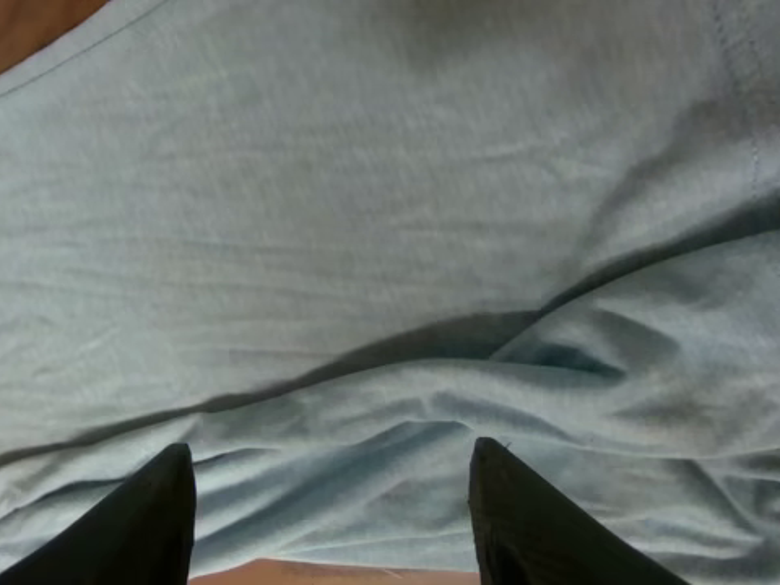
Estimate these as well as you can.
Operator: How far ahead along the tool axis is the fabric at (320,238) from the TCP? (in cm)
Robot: About 12.4 centimeters along the axis.
